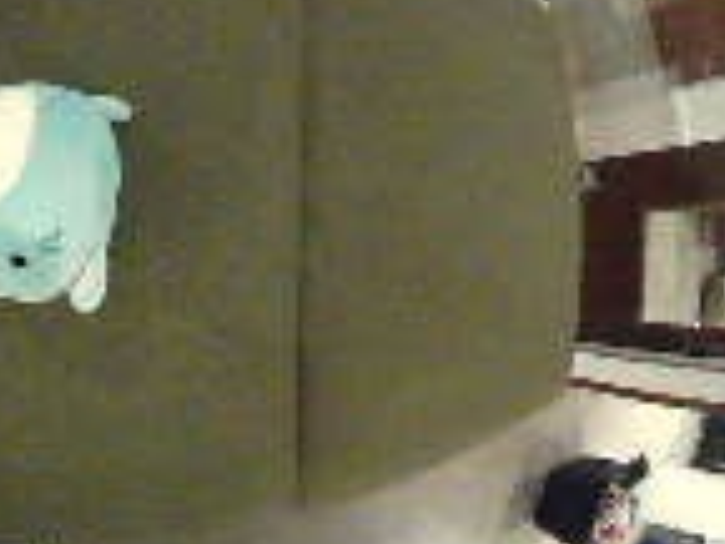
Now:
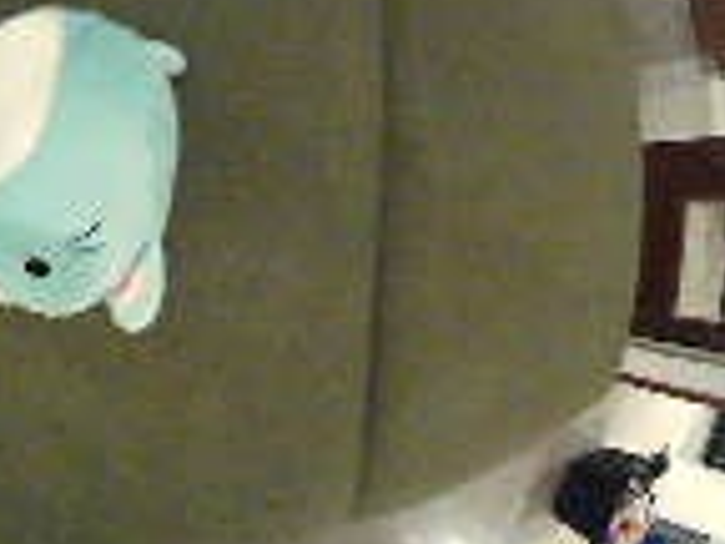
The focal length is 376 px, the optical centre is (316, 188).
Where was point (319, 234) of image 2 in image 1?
[248, 248]
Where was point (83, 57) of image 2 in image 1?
[50, 118]
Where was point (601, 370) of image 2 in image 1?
[549, 375]
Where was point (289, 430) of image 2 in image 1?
[228, 421]
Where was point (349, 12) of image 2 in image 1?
[275, 59]
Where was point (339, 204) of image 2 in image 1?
[265, 223]
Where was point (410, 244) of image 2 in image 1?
[332, 257]
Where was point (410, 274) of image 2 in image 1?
[333, 283]
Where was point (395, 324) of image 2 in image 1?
[321, 328]
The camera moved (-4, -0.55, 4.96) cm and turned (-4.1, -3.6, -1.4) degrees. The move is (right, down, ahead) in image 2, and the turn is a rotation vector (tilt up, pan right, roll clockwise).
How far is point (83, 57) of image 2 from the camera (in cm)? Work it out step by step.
Match in image 1: (50, 118)
Lens distortion: too large to triangulate
Depth by eye: about 10.3 cm
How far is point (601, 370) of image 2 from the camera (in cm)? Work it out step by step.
Match in image 1: (549, 375)
Lens distortion: too large to triangulate
Depth by eye: about 46.0 cm
